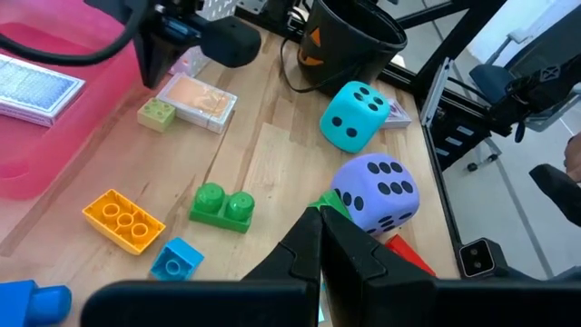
### Which of the spot at (420, 215) and the spot at (460, 196) is at the front, depth-wise?
The spot at (420, 215)

### what's the gap in depth from the spot at (260, 71) to the spot at (500, 213)
About 153.8 cm

### How far is the spot at (62, 207) from me, looking through this camera?
About 27.0 cm

### Distance of the spot at (506, 208) from camera < 100 cm?
No

### What's the camera depth reading for the spot at (10, 171)?
About 23.1 cm

